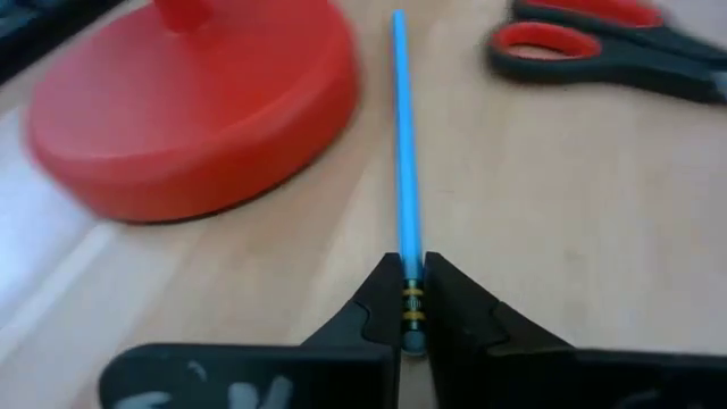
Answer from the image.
Question: Along the viewing direction, how far away is the thin light blue pen at (x=400, y=136) in meters?
Answer: 0.141 m

Question: How far from the camera would you say pixel (x=680, y=259) is in meters?
Answer: 0.105 m

Question: Which is farther away in this picture, pixel (x=168, y=197) or pixel (x=554, y=27)?
Answer: pixel (x=554, y=27)

